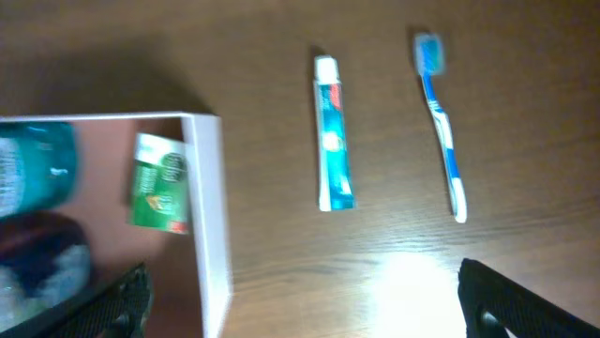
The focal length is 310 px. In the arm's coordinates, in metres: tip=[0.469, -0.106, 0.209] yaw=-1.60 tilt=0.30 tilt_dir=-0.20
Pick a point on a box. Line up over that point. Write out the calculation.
Box: pixel (186, 258)
Where the gripper would land: (286, 174)
Gap right in the picture ≈ -0.105 m
Gap up in the picture ≈ -0.089 m
Picture right, in the arm's axes = (cos(yaw), sin(yaw)) = (cos(-1.60), sin(-1.60)) = (-0.029, -1.000)
Picture up, in the arm's axes = (-sin(yaw), cos(yaw)) = (1.000, -0.029)
Move = gap right × picture right + gap up × picture up = -0.105 × (-0.029, -1.000) + (-0.089) × (1.000, -0.029) = (-0.086, 0.108) m
Goal = tip + move = (0.469, -0.106) + (-0.086, 0.108) = (0.383, 0.002) m
Length of the move = √((-0.086)² + 0.108²) = 0.138 m
Lined up before the move (within 0.02 m)? 0.138 ≥ 0.02, so no
